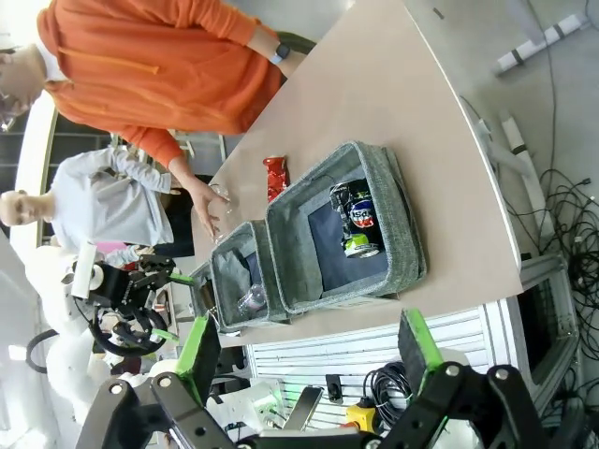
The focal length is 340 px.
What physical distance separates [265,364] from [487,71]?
147.5cm

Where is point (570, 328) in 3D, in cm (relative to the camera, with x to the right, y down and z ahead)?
(81.5, 29.7, 74.6)

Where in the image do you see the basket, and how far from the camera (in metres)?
(408, 234), 0.455 metres

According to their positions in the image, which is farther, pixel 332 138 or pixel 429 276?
pixel 332 138

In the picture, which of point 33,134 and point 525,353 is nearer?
point 525,353

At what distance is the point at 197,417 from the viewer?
0.081m

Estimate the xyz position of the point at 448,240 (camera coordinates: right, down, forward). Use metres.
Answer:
(0.211, 0.015, 0.444)

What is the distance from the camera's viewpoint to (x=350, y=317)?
0.612 m

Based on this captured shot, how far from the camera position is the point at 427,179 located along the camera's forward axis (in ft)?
1.546

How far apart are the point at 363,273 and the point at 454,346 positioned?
9.34 inches

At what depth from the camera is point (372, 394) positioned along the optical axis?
2.331 ft

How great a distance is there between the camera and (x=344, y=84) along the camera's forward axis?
612 millimetres

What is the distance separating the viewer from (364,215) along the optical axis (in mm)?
514

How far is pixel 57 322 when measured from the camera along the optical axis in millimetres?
445

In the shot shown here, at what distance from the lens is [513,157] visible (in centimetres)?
99.5

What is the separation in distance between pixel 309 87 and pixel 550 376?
0.842 metres

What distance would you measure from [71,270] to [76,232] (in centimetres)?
94.6

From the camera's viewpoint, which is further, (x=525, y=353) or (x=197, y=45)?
(x=197, y=45)
